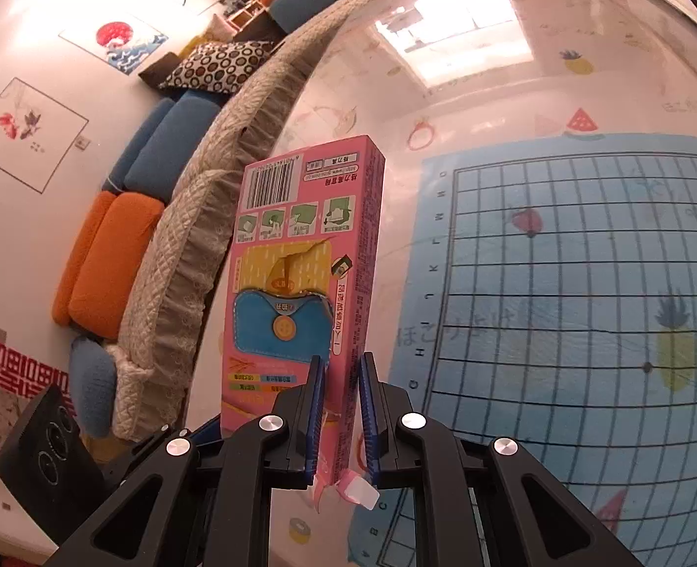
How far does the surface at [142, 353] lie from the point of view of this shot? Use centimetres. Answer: Maybe 78.0 centimetres.
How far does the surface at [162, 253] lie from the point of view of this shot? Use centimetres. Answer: Maybe 90.3 centimetres.
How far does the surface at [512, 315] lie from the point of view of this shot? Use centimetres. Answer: Maybe 18.1 centimetres.
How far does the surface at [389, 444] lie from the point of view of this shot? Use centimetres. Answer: Maybe 7.3 centimetres.
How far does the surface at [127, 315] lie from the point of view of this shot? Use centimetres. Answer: Maybe 103.7 centimetres.
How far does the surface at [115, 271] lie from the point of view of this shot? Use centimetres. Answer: Maybe 114.7 centimetres.
